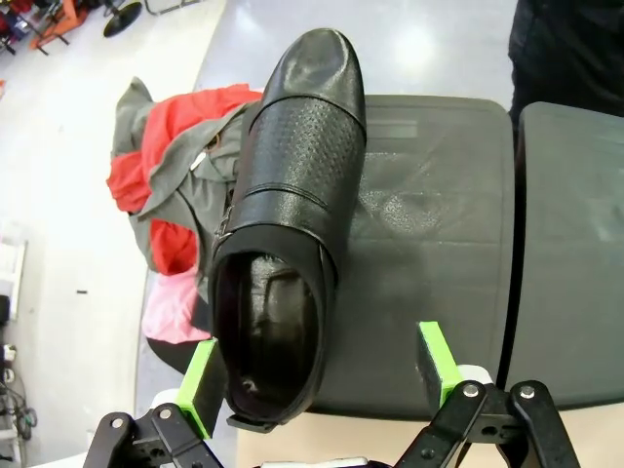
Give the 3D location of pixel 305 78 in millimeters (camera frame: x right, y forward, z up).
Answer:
(-7, 226, 110)

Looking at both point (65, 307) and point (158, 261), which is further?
point (65, 307)

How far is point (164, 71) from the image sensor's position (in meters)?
1.716

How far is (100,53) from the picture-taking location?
6.374ft

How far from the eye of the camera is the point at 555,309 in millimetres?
230

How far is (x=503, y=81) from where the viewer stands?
128.3 centimetres

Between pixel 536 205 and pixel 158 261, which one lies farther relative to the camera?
pixel 158 261

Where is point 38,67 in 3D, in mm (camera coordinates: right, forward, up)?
(-2463, 2176, 1527)

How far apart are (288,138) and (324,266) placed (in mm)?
84

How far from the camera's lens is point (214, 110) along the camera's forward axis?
1.781 ft

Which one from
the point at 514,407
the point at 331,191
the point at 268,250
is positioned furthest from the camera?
the point at 331,191

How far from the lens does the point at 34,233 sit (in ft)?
5.593

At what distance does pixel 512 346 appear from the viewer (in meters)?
0.239

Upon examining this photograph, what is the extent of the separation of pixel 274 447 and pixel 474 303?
0.248 m

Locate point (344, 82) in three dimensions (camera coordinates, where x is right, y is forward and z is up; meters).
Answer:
(0.020, 0.224, 0.106)

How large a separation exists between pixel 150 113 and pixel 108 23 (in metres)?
2.322

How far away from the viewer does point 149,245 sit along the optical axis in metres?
0.766

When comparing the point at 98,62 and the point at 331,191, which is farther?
the point at 98,62

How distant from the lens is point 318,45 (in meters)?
0.232

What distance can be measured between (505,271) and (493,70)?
1463 millimetres

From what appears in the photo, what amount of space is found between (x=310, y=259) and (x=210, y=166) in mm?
387

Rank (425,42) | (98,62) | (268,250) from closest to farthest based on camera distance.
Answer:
(268,250) < (425,42) < (98,62)

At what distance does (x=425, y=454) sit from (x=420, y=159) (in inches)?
8.61
